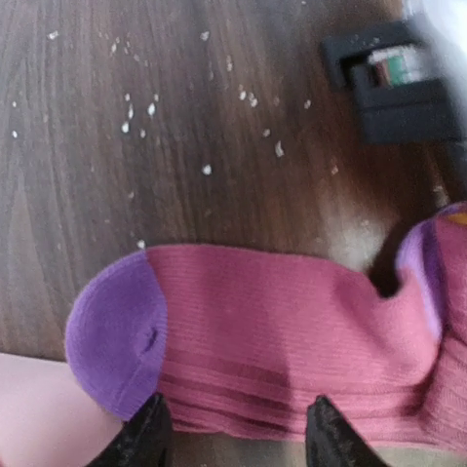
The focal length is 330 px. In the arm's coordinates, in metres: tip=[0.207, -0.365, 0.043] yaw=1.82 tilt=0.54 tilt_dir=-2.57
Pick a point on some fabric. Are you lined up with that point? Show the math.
Fabric: pixel (273, 330)
Spot straight below the gripper: (247, 383)
Error right in the image ≈ 0.010 m
Error up in the image ≈ 0.022 m
Image right, in the arm's axes = (cos(yaw), sin(yaw)) = (cos(1.82), sin(1.82)) = (-0.247, 0.969)
Image up, in the arm's axes = (-sin(yaw), cos(yaw)) = (-0.969, -0.247)
Move = error right * image right + error up * image up = 0.010 * (-0.247, 0.969) + 0.022 * (-0.969, -0.247) = (-0.024, 0.004) m
Goal = tip + move = (0.207, -0.365) + (-0.024, 0.004) = (0.183, -0.361) m
Distance to move = sqrt((-0.024)^2 + 0.004^2) = 0.024 m
Lined up (within 0.02 m)? 0.024 >= 0.02, so no
